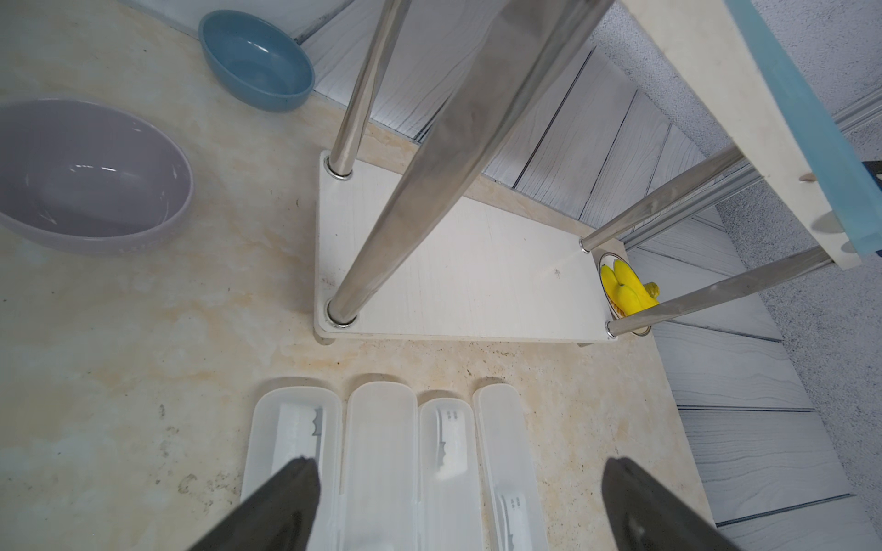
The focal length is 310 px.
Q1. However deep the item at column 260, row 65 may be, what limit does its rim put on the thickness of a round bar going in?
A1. about 0.105 m

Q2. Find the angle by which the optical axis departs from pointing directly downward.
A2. about 42°

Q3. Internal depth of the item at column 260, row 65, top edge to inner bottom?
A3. about 0.035 m

